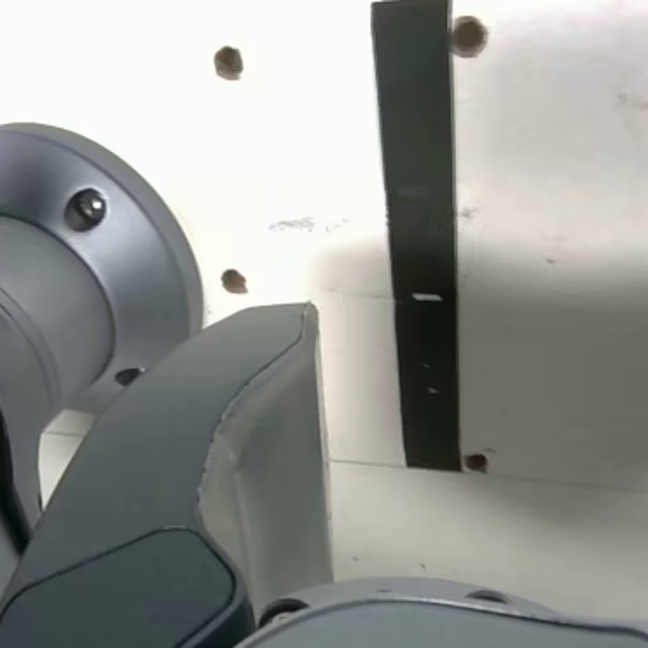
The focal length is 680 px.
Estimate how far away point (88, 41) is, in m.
0.193
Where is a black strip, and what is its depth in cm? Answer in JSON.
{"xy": [409, 27], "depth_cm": 16.9}
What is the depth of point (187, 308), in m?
0.224
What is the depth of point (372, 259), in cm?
20.7
